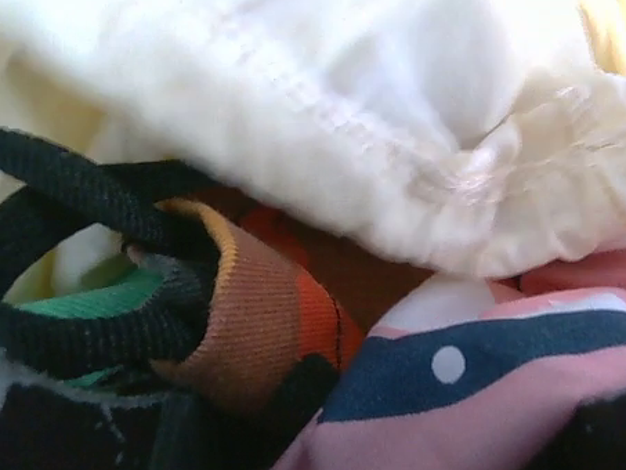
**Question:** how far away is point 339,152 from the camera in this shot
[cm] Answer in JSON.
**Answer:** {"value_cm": 9.3}

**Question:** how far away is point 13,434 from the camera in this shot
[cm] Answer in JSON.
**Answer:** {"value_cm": 3.7}

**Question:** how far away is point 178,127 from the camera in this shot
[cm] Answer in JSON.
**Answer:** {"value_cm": 9.4}

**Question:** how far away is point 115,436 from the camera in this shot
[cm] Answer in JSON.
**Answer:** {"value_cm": 5.0}

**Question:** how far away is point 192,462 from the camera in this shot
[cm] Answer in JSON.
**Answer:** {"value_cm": 6.3}

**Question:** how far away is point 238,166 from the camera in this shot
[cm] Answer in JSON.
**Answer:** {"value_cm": 9.5}

